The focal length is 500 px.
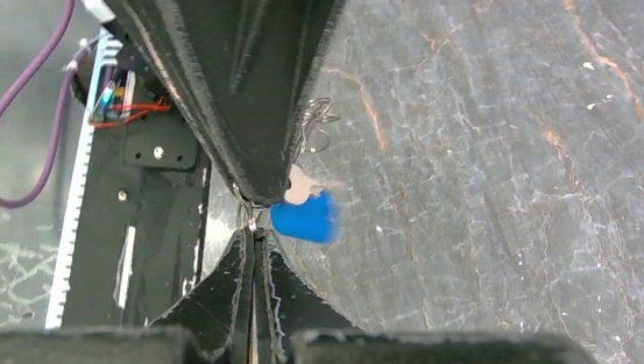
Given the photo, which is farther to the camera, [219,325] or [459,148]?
[459,148]

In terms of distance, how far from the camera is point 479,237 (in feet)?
1.595

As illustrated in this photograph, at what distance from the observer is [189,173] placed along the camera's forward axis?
46.9cm

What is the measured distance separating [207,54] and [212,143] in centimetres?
2.6

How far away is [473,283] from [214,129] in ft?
1.267

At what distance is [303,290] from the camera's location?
3.81 inches

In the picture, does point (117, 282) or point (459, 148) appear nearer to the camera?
point (117, 282)

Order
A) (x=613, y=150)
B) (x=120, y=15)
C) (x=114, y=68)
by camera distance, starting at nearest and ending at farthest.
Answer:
(x=120, y=15), (x=114, y=68), (x=613, y=150)

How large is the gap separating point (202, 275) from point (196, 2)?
0.350 m

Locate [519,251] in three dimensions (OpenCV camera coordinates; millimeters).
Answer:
(180, 64, 487)

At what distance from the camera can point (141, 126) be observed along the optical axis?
0.469 metres

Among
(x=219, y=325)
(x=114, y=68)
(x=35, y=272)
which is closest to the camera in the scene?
(x=219, y=325)

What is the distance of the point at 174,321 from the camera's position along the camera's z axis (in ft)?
0.264

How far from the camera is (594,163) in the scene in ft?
1.717

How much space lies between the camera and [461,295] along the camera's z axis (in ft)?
1.534

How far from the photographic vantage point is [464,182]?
0.501 meters

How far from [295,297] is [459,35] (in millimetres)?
513

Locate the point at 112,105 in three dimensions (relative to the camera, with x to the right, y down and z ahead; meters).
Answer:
(-0.207, -0.076, 0.476)

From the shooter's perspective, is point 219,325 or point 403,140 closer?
point 219,325

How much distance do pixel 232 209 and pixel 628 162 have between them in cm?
38.8

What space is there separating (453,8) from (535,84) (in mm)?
117

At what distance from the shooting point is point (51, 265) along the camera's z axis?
42.7 centimetres

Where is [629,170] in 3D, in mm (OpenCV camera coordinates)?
(296, -11, 525)
